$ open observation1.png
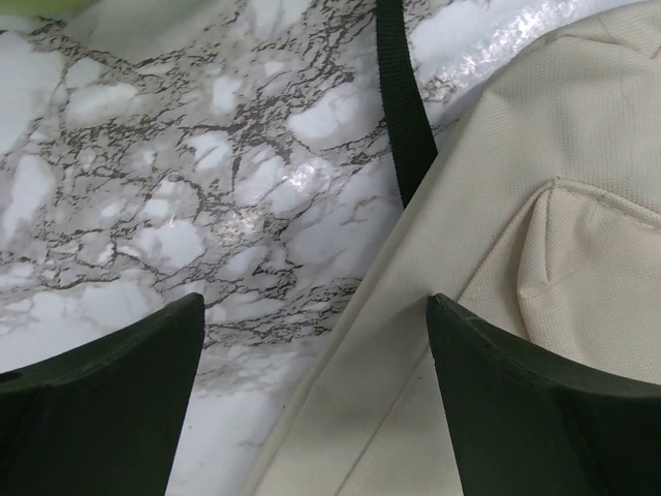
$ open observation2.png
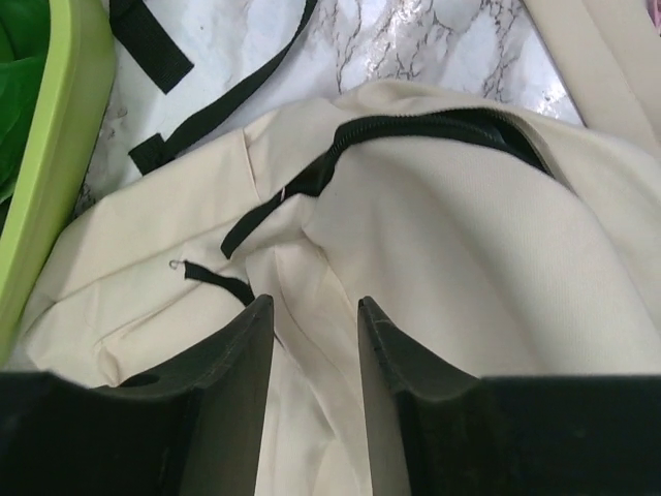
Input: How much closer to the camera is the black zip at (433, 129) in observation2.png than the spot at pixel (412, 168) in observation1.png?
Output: 2.6 cm
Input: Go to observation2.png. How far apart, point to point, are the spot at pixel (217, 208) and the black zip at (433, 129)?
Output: 14.2 cm
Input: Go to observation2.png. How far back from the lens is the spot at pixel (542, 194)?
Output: 12.4 cm
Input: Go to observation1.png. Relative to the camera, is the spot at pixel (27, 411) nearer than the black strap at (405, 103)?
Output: Yep
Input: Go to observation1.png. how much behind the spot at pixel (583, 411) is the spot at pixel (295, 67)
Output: 10.9 cm
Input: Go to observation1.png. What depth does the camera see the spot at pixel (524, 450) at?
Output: 7.5 cm
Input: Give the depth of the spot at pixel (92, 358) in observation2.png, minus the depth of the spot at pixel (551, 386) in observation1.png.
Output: 20.3 cm
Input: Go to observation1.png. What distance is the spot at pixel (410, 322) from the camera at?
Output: 16.0 cm
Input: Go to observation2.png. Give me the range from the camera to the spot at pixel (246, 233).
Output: 21.8 cm
